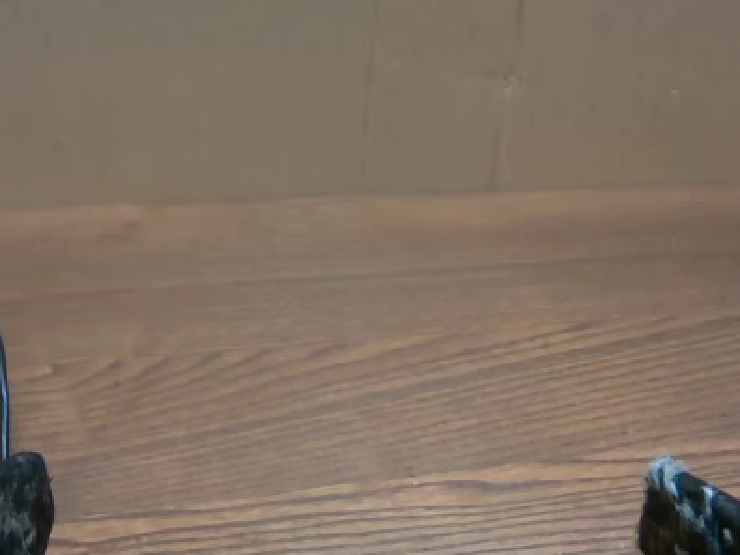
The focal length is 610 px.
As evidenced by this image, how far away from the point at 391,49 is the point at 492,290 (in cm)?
25.7

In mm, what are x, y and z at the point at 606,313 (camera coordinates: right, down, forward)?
(180, 27, 468)

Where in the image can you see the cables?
(2, 393)

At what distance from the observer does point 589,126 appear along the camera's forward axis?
0.66 metres

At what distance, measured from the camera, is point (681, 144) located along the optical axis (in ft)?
2.29

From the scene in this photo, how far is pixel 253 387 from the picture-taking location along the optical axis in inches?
14.45

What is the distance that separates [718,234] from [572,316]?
0.25 metres

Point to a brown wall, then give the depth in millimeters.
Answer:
(354, 51), 571 millimeters

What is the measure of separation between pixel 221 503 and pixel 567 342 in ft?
0.85

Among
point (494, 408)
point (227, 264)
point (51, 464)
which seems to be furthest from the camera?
point (227, 264)

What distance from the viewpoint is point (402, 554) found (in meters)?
0.28

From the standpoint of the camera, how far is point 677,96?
0.67 meters

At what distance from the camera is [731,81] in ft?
2.21

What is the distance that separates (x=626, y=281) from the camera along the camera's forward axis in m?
0.51

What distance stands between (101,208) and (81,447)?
32.1cm

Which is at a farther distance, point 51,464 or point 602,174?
point 602,174

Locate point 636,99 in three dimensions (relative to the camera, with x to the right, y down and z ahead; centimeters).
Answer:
(28.7, -19.2, 65.8)

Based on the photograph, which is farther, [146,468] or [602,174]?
[602,174]

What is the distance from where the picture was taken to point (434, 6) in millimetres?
567
